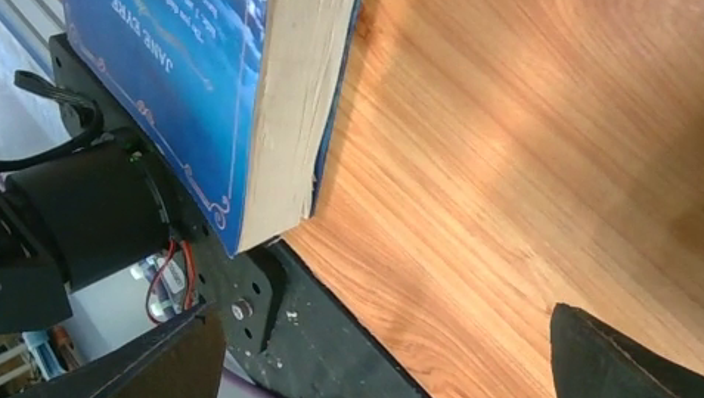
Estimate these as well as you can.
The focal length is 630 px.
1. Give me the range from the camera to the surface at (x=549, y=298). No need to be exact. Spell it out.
seventeen centimetres
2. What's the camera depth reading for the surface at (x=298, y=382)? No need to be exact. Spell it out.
thirty-one centimetres
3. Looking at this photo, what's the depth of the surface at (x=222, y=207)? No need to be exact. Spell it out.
twenty-three centimetres
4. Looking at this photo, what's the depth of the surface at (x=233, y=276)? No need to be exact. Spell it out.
thirty centimetres
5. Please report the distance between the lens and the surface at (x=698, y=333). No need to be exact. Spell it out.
fourteen centimetres
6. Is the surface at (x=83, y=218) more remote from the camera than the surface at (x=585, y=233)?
yes
